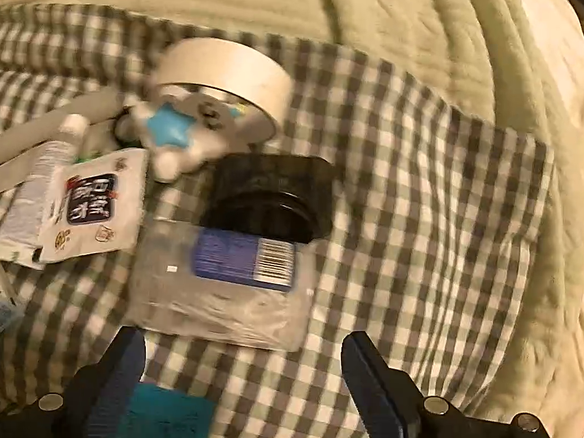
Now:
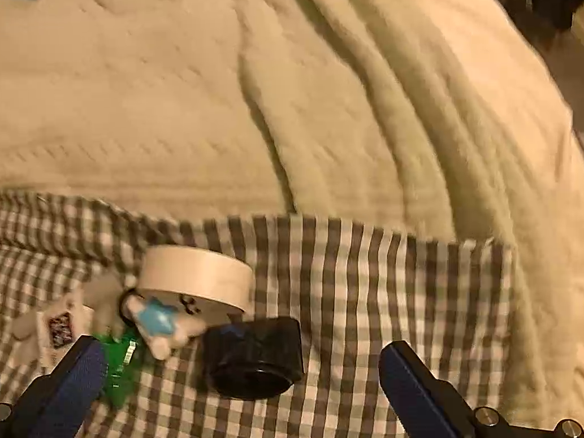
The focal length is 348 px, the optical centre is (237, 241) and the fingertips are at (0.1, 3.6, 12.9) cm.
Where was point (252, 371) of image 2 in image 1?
[275, 205]
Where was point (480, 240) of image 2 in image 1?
[522, 134]
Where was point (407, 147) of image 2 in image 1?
[461, 26]
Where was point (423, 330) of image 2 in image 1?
[456, 211]
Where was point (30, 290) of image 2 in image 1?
[7, 113]
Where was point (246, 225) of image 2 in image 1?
[287, 46]
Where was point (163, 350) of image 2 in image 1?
[169, 170]
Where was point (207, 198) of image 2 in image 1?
[243, 16]
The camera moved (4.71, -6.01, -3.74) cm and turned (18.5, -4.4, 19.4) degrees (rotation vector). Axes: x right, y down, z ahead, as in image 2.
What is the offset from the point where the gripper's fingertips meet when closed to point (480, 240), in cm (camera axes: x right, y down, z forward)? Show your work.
Match in image 1: (522, 134)
Lens distortion: too large to triangulate
Depth by eye ≈ 19.2 cm
Right of the camera ≈ 16.3 cm
Down from the camera ≈ -0.1 cm
From the fingertips = (right, down, depth) - fingertips = (16.3, -0.1, 19.2) - (0.1, 3.6, 12.9) = (16.2, -3.7, 6.3) cm
If I closed now, would that point be between the fingertips? no
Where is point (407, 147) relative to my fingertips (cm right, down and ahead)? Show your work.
Match in image 1: (461, 26)
Lens distortion: too large to triangulate
Depth by eye ≈ 22.6 cm
Right of the camera ≈ 12.5 cm
Down from the camera ≈ -6.9 cm
From the fingertips = (right, down, depth) - fingertips = (12.5, -6.9, 22.6) - (0.1, 3.6, 12.9) = (12.4, -10.5, 9.7) cm
If I closed now, would that point be between the fingertips? no
